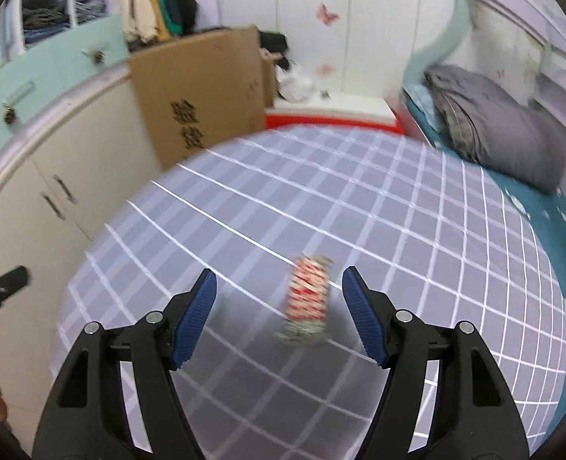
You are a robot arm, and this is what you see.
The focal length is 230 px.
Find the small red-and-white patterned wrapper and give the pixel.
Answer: x=308, y=300
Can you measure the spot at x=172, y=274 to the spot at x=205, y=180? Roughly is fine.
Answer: 112 millimetres
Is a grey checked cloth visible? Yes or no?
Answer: Yes
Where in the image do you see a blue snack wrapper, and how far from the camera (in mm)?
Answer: This photo doesn't show any blue snack wrapper.
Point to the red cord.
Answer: I don't see the red cord anywhere in the frame.
